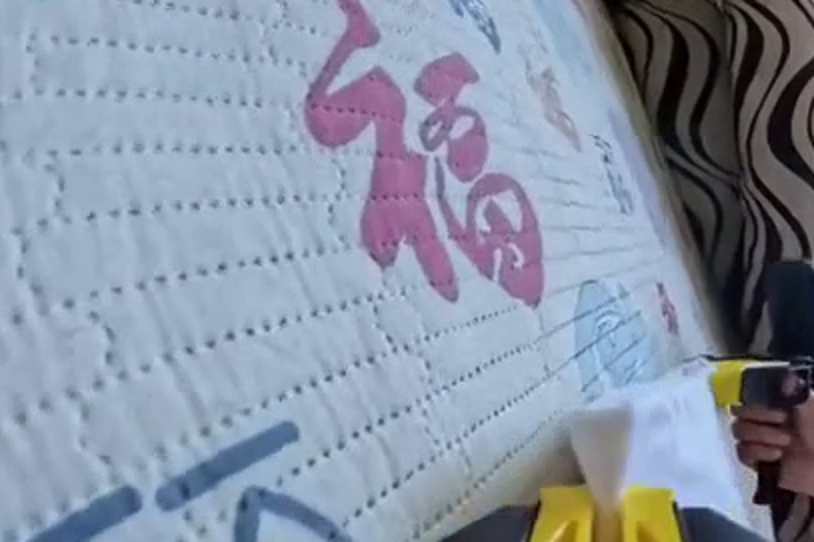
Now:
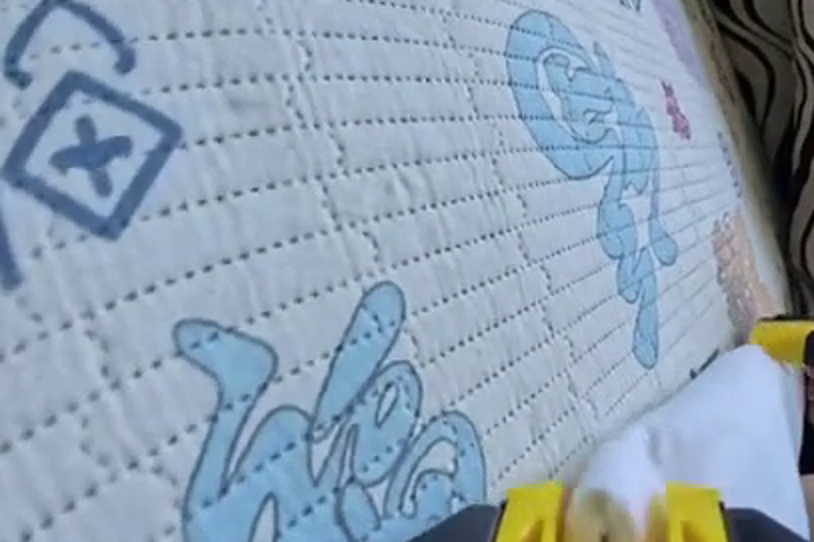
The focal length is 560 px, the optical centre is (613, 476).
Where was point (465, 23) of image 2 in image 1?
[552, 343]
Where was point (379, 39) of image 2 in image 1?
[510, 410]
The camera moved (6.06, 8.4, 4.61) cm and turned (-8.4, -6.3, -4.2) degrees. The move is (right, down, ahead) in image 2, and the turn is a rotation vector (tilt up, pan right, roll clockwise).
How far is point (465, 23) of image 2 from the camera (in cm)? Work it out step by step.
In image 1: (552, 343)
Lens distortion: too large to triangulate
Depth: about 16.5 cm
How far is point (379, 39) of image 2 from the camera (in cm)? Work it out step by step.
In image 1: (510, 410)
Lens distortion: too large to triangulate
Depth: about 13.1 cm
